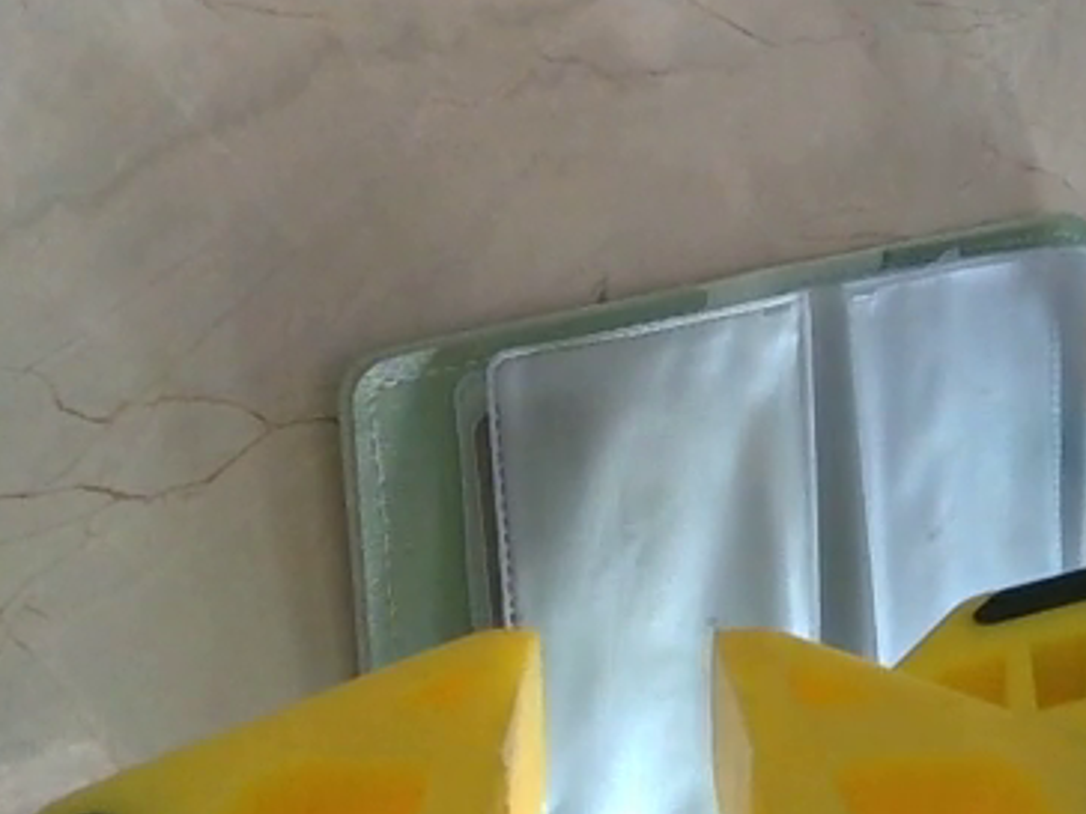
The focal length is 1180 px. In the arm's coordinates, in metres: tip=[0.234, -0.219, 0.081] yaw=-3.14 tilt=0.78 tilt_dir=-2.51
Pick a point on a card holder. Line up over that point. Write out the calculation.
Card holder: pixel (413, 481)
Where the gripper would land: (293, 526)
Offset right in the picture: about 0.015 m
Offset up in the picture: about 0.003 m
Picture right, in the arm's axes = (cos(yaw), sin(yaw)) = (cos(-3.14), sin(-3.14)) = (-1.000, -0.002)
Picture up, in the arm's axes = (-sin(yaw), cos(yaw)) = (0.002, -1.000)
Move = offset right * picture right + offset up * picture up = 0.015 * (-1.000, -0.002) + 0.003 * (0.002, -1.000) = (-0.015, -0.003) m
Goal = tip + move = (0.234, -0.219) + (-0.015, -0.003) = (0.219, -0.222) m
Distance to move = sqrt((-0.015)^2 + (-0.003)^2) = 0.015 m
Lined up before the move (within 0.02 m)? 0.015 < 0.02, so yes
